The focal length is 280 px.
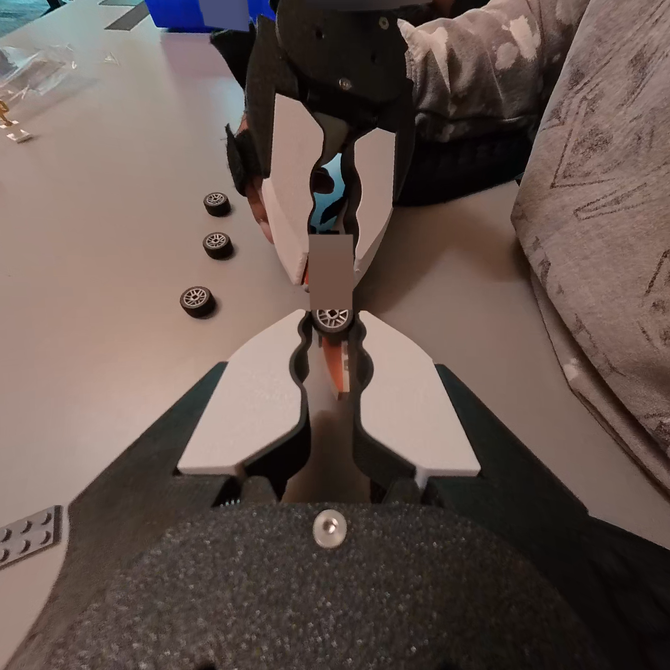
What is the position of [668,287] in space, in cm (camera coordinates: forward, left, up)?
(13.4, -15.9, 2.3)

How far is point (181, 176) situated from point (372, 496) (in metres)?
0.32

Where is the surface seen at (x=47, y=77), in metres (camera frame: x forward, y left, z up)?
(0.367, 0.375, 0.336)

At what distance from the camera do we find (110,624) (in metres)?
0.04

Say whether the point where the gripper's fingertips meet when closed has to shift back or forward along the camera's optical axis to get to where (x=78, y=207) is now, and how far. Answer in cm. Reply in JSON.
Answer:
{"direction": "forward", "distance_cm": 10.5}

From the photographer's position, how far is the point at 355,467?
0.15m

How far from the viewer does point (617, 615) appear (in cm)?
10.6

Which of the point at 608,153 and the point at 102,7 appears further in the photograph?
the point at 102,7

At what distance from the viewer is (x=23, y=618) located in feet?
0.38

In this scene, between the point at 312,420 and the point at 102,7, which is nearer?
the point at 312,420

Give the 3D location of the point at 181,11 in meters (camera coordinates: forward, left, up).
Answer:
(0.486, 0.264, 0.558)

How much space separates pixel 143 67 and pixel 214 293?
1.511 feet

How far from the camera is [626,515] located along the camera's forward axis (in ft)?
0.46

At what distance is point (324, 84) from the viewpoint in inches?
5.65

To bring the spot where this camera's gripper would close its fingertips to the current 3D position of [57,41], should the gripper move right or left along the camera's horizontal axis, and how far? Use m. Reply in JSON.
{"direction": "left", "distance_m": 0.462}

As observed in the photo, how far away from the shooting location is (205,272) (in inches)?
8.43

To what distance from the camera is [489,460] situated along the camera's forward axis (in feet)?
0.21

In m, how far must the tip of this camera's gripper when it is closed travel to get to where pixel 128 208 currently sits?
0.23

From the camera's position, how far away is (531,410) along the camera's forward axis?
16.4cm

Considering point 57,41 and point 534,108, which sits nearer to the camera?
point 534,108

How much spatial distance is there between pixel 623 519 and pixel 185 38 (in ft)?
2.62

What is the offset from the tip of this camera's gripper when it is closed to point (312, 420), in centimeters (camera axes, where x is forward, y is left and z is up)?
(1.6, 1.1, -5.8)

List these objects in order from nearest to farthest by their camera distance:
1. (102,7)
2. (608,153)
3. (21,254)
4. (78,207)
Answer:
(608,153) → (21,254) → (78,207) → (102,7)

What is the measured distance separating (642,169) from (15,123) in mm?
529

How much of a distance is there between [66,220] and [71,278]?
2.88 inches

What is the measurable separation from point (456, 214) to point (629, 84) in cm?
11.9

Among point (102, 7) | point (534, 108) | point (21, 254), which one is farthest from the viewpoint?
point (102, 7)
